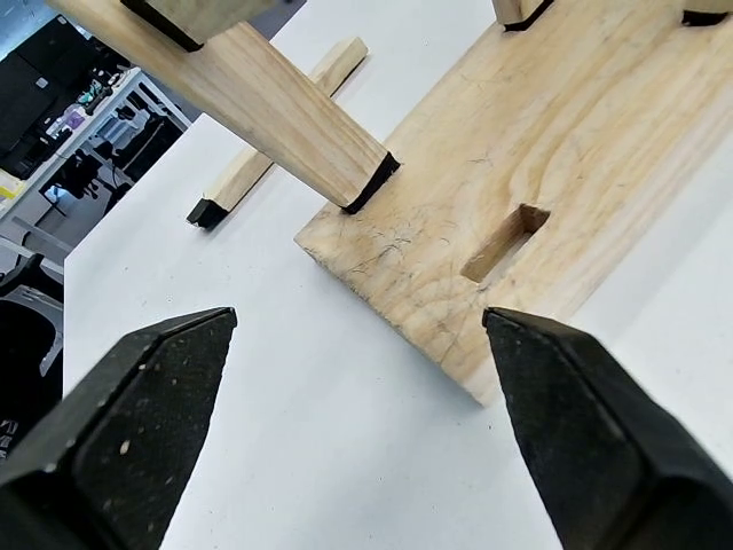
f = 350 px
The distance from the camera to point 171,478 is 70 millimeters.
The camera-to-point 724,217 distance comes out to 118 millimeters.
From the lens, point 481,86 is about 182 millimeters away.
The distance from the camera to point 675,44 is 133 millimeters.
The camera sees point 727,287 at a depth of 109 millimeters.
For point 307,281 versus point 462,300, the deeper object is point 307,281.
